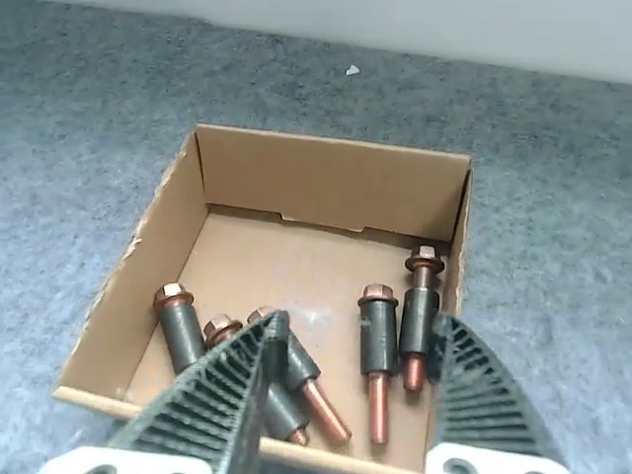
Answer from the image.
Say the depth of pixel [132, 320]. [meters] 0.218 m
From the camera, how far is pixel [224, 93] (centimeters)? 34.0 cm
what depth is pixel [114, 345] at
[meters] 0.207 m
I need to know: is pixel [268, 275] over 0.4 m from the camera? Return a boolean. false
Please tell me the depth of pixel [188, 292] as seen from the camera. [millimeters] 230 mm
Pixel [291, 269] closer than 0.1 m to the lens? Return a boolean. false
